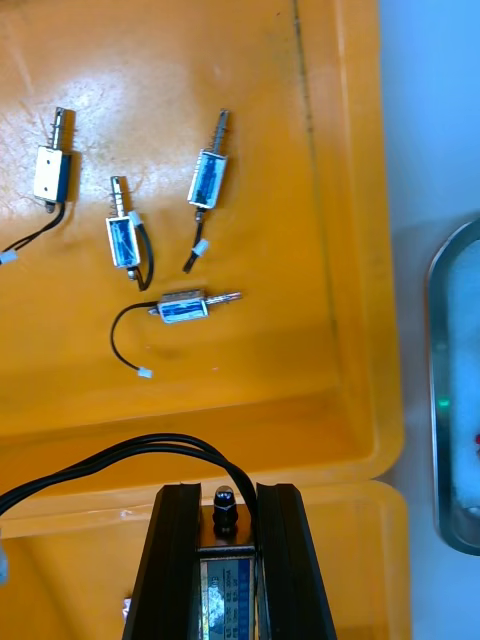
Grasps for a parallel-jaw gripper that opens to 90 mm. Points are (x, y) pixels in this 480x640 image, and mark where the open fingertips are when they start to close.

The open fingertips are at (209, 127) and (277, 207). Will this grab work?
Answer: No

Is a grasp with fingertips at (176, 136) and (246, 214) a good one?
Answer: Yes

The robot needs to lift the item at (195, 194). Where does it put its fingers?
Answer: [[174, 189], [235, 207]]

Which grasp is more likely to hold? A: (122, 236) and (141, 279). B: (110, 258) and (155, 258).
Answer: B

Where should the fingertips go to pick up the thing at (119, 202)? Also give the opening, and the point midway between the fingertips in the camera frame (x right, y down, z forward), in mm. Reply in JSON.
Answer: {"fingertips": [[97, 236], [159, 234]], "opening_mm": 40, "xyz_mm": [-63, -47, 244]}

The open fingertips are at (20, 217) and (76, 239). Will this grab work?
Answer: No

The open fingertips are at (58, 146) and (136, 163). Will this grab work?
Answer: No

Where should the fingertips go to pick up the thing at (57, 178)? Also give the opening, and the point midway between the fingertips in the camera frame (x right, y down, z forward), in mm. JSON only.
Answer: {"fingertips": [[27, 164], [87, 184]], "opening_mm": 37, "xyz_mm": [-104, -82, 234]}

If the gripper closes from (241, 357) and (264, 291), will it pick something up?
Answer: No

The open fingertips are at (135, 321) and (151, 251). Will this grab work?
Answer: No

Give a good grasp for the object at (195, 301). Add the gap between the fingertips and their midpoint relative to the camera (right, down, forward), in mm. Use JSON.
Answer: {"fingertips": [[193, 271], [208, 327]], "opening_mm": 39, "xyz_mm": [-19, -7, 257]}

